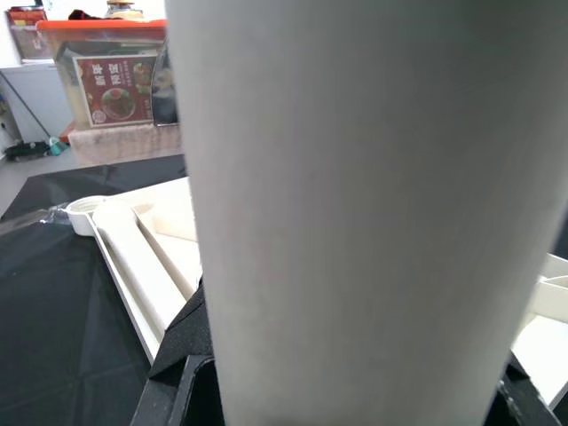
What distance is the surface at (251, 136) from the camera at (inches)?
2.1 in

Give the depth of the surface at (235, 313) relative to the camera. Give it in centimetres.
6.1 cm

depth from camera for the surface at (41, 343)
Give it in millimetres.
312 mm

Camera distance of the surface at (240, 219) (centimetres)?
5.7 cm

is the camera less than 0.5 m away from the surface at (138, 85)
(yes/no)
no

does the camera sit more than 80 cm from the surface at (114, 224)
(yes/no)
no

